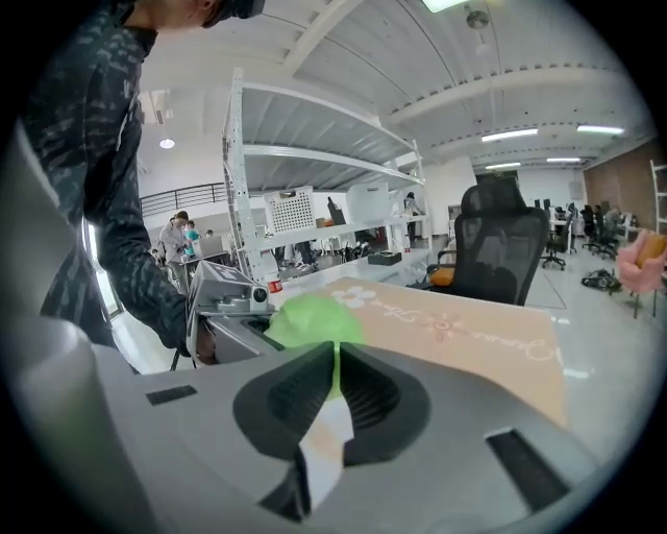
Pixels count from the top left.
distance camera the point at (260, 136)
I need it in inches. Approximately 37.4 inches.
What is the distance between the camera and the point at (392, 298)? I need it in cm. 49.4 centimeters from the camera.
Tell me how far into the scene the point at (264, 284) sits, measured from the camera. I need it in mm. It's about 632 millimeters away.
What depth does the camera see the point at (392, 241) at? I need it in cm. 226.8 centimeters.
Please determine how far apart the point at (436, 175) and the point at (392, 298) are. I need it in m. About 5.913 meters apart.
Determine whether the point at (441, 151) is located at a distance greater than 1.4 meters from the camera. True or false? True.
